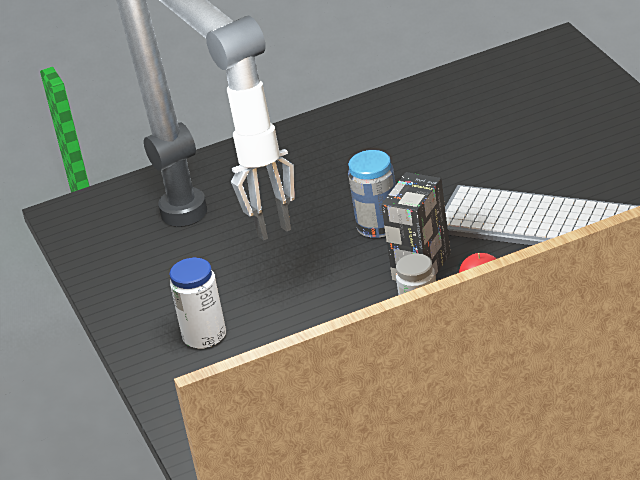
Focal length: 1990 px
### Which object lies further away from the lens, the point at (2, 424) or the keyboard near (521, 214)? Format: JSON
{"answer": "point at (2, 424)"}

### How much distance separates the camera from the jar near (197, 303) (centimetres)? Format: JSON
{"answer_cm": 317}

### whats closer to the camera the point at (30, 453) or the box near (416, 220)
Format: JSON
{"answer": "box near (416, 220)"}

### distance from camera to the point at (408, 262) (centimetres)? Format: JSON
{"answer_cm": 315}

